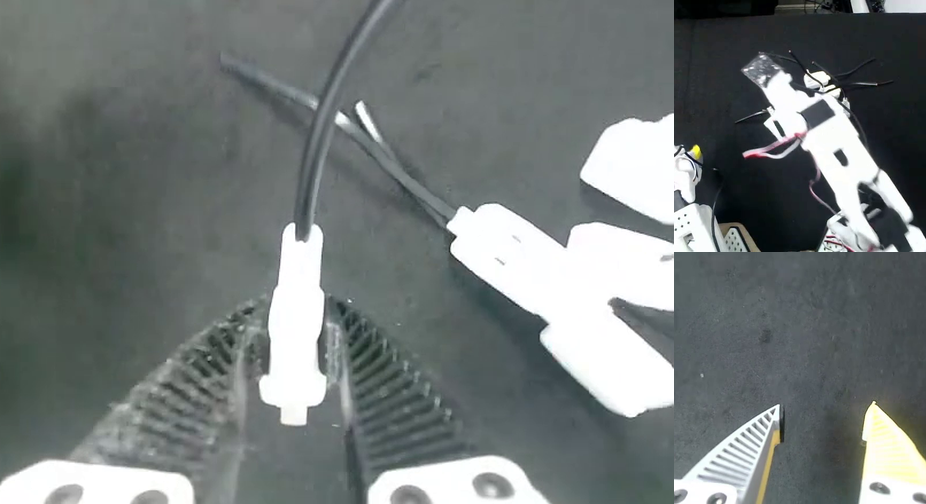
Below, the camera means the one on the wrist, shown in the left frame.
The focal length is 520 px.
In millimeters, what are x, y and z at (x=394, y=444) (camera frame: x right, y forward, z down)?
(9, 87, 32)

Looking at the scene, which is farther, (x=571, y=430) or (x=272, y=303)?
(x=571, y=430)

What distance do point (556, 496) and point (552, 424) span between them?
34mm

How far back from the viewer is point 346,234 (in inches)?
9.32

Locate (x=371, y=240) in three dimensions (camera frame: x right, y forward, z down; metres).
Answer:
(0.016, 0.238, -0.006)

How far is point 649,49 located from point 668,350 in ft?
0.463

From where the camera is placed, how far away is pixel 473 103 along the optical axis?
23.9 cm

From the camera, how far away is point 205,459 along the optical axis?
82 mm

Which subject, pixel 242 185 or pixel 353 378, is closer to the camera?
pixel 353 378

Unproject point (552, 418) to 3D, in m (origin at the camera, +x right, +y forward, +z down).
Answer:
(0.099, 0.246, 0.077)

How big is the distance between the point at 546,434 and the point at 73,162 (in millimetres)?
246

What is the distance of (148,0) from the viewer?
0.226m

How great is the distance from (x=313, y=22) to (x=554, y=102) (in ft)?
0.382

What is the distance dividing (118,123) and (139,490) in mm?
191

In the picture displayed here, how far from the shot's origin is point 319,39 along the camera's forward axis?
23.3 centimetres

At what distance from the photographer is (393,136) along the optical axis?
237 mm

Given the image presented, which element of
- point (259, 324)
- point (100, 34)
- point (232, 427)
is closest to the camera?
point (232, 427)

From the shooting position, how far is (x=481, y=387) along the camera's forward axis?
24.3 centimetres

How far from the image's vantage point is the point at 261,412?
0.773ft

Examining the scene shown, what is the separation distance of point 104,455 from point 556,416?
0.721 feet

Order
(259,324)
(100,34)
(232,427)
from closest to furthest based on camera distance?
1. (232,427)
2. (259,324)
3. (100,34)

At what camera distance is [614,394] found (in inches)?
9.12
